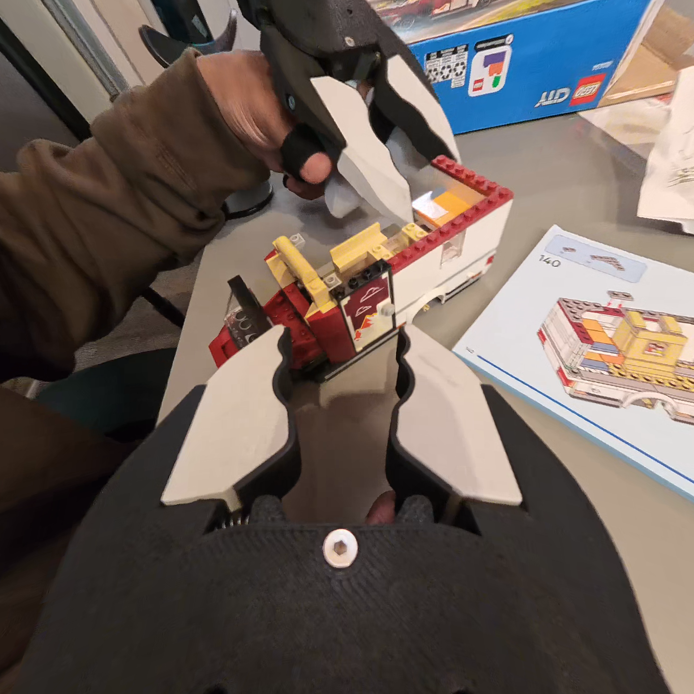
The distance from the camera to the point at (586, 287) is 7.2 inches.
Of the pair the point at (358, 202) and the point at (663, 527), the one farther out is the point at (358, 202).
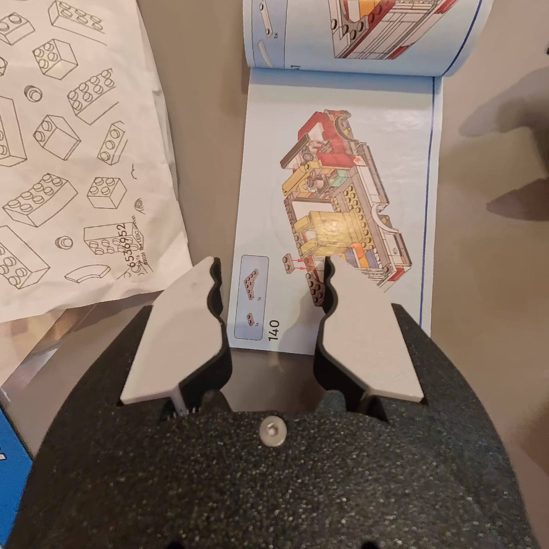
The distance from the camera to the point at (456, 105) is 6.1 inches.
